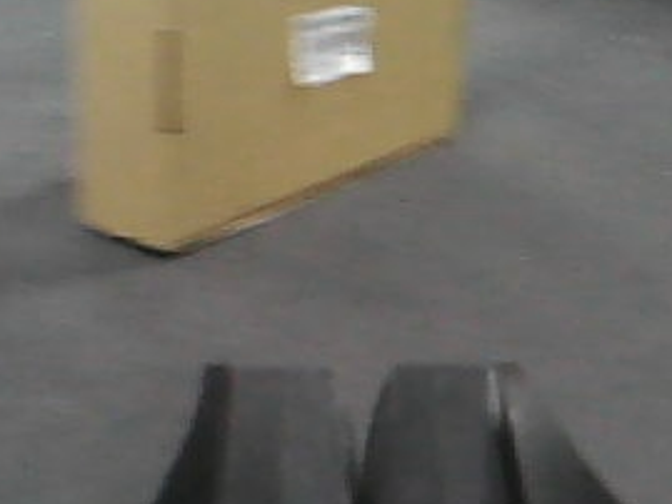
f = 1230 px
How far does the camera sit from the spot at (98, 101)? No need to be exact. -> 54 cm.
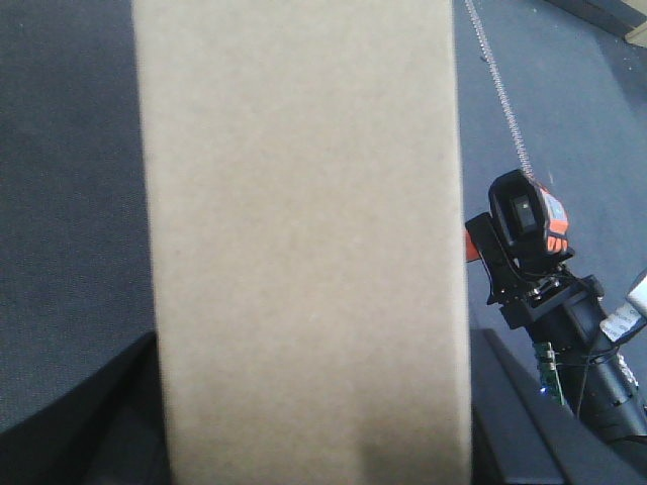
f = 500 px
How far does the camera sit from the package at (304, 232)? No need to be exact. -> 8 cm.
